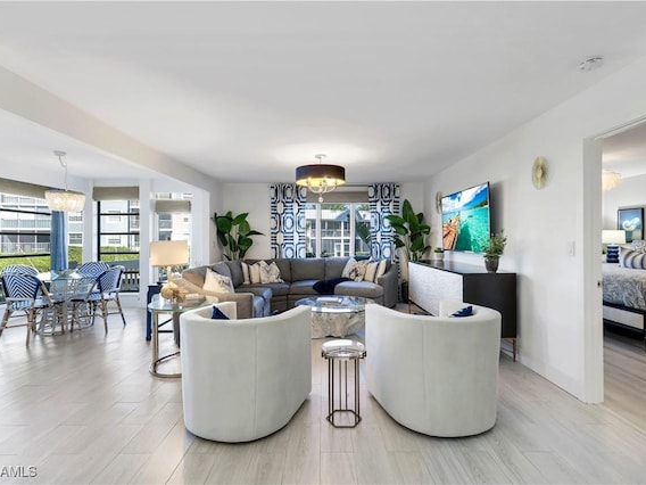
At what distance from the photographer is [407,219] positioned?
6.51 metres

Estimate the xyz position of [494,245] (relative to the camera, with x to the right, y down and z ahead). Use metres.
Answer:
(1.74, 0.03, 3.76)

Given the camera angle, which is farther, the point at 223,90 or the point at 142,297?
the point at 142,297

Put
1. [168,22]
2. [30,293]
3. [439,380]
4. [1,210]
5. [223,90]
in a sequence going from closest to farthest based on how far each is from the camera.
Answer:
[168,22] → [439,380] → [223,90] → [30,293] → [1,210]

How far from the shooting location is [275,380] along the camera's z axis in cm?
228

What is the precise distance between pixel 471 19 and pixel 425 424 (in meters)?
2.21

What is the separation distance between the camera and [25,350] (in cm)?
404

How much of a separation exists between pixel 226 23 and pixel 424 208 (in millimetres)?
5723

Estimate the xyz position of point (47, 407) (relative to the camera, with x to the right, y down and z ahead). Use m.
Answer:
(-2.01, 1.20, 2.69)

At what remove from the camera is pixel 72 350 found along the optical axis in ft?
13.3

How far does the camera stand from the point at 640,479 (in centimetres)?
188

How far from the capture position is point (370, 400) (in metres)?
2.77

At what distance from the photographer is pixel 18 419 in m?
2.51

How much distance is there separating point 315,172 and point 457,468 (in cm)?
316

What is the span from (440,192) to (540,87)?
11.0ft

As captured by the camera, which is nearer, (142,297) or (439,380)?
(439,380)

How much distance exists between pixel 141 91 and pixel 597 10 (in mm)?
2804

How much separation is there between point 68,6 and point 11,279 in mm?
3994

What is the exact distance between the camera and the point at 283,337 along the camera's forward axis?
232 cm

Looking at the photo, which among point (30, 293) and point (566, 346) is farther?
point (30, 293)

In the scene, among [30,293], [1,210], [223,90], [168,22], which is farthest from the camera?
[1,210]

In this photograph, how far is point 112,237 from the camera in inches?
271

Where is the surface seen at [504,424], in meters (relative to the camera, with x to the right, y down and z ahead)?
(1.19, 1.19, 2.42)
